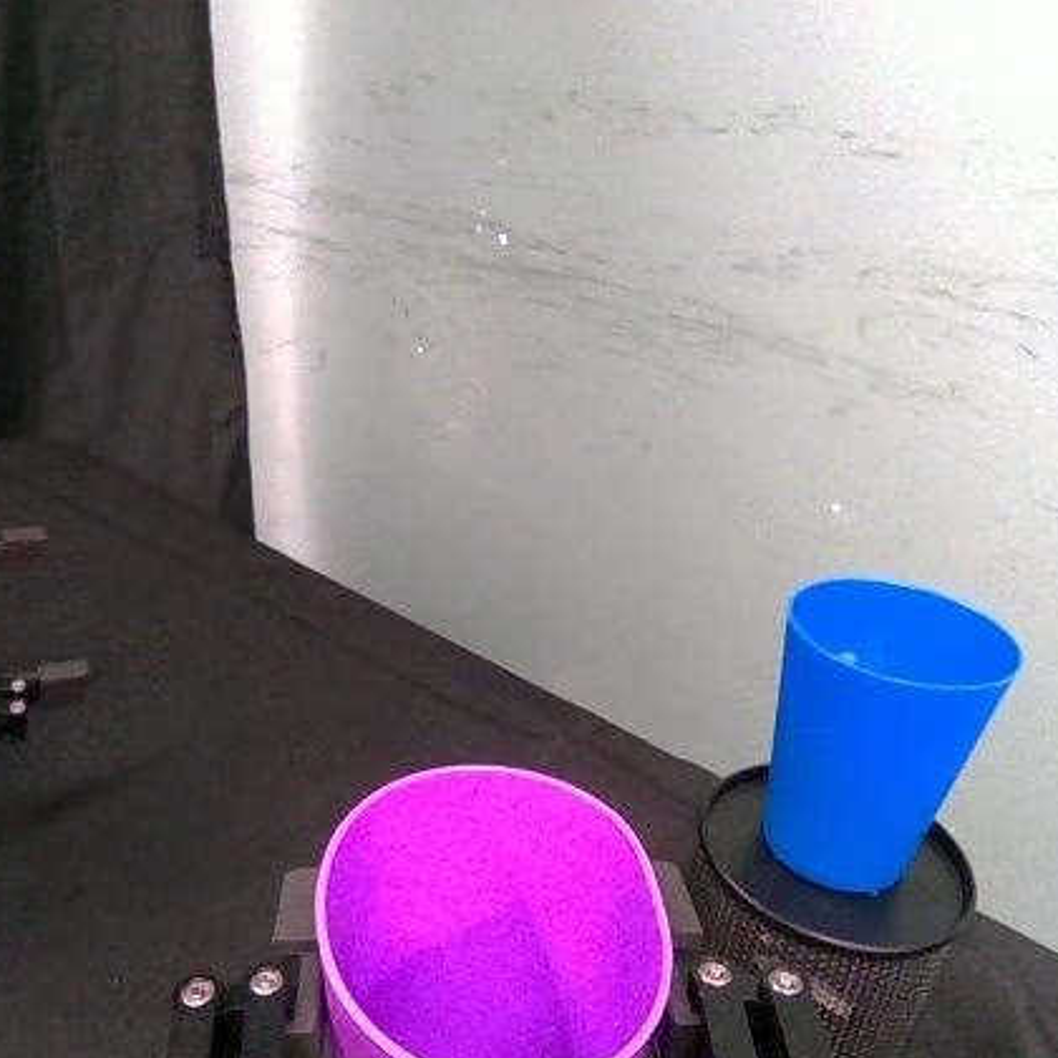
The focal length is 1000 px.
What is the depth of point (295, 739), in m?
0.512
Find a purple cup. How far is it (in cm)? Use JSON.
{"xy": [492, 925], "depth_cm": 16.9}
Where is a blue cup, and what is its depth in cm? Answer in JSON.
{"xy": [872, 762], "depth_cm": 27.4}
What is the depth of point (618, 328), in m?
0.788
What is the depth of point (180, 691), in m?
0.546
